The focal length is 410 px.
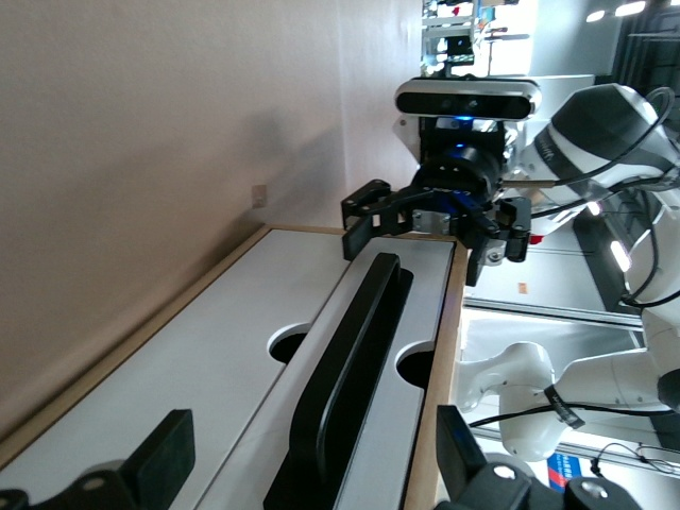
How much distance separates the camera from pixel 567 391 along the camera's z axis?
74.9cm

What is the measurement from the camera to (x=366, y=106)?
74.3cm

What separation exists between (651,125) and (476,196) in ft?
0.67

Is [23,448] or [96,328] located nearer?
[23,448]

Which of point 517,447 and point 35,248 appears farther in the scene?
point 517,447

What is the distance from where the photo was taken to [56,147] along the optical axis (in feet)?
0.68

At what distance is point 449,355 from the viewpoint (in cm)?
23.5

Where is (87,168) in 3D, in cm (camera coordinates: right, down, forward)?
(-14.2, -5.1, 22.7)

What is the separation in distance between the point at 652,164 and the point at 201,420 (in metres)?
0.46

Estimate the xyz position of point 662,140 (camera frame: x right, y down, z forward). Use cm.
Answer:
(31.4, -11.7, 40.2)

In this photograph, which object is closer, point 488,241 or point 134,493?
point 134,493

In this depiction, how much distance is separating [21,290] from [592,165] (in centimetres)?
47.3

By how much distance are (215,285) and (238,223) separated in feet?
0.25

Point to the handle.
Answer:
(345, 394)

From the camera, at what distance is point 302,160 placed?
501 mm

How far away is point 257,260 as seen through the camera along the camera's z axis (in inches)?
14.16

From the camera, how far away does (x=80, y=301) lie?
23.1cm

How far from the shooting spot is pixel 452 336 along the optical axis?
0.815 feet
